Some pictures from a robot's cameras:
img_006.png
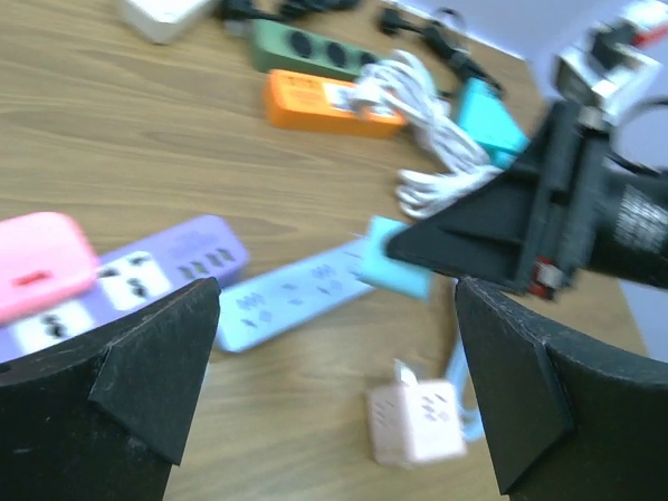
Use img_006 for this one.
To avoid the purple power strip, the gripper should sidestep right.
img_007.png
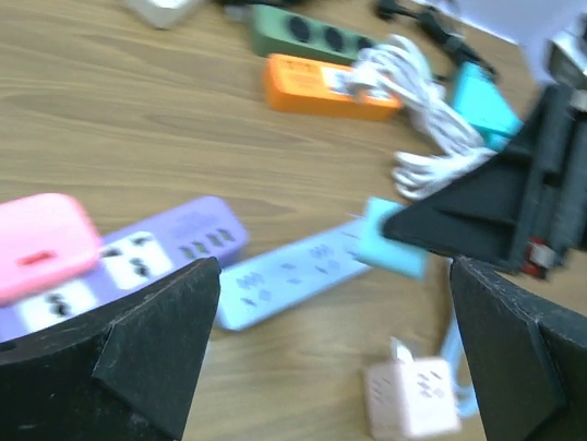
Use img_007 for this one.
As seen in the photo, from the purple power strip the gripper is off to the right.
